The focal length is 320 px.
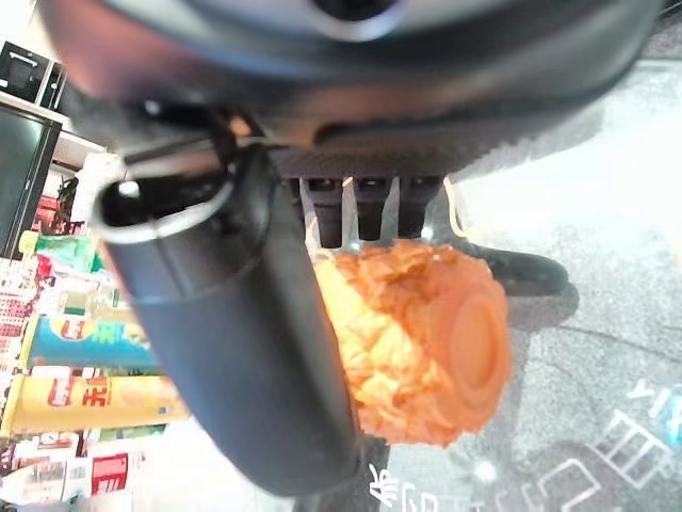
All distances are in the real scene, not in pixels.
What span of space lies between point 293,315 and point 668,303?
168 mm

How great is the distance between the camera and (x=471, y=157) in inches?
2.85

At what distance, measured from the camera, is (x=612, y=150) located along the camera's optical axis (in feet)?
0.532

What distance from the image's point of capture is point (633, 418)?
0.134 m

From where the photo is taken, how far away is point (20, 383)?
0.338 m

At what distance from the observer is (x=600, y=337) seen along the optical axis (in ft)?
0.489

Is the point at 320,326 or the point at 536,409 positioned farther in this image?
the point at 536,409

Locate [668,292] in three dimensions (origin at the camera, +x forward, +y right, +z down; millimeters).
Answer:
(136, 143, 12)

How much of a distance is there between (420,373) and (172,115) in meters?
0.101

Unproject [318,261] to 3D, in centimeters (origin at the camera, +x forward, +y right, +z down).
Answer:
(15.1, -0.9, -0.2)

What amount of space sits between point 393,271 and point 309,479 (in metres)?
0.076

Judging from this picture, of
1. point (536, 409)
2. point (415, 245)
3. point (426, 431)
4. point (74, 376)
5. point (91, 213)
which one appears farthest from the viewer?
point (74, 376)

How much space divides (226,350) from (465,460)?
18.9cm

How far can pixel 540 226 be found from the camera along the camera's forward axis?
180 mm

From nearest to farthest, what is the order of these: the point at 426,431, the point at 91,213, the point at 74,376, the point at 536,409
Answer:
the point at 91,213
the point at 426,431
the point at 536,409
the point at 74,376

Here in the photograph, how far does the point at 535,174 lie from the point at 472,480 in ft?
0.594

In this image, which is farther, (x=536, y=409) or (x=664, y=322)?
(x=536, y=409)

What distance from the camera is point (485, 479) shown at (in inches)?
6.97

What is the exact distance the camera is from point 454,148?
0.066 metres

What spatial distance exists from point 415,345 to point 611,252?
117 mm

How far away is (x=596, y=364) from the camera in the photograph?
5.82 inches

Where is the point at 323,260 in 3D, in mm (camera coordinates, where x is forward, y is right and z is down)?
(153, -7, -3)

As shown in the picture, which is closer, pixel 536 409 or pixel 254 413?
pixel 254 413
